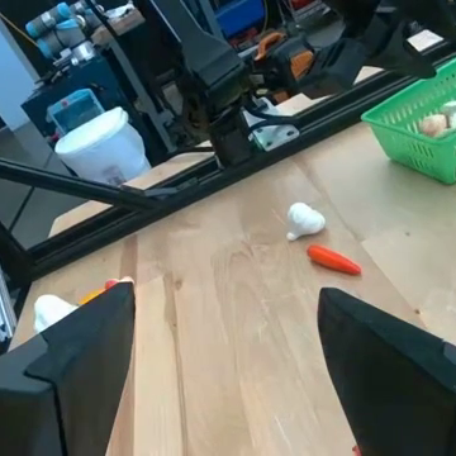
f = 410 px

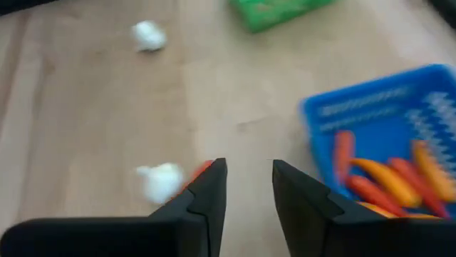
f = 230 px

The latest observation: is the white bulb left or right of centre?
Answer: left
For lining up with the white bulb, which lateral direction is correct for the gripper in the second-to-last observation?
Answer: right
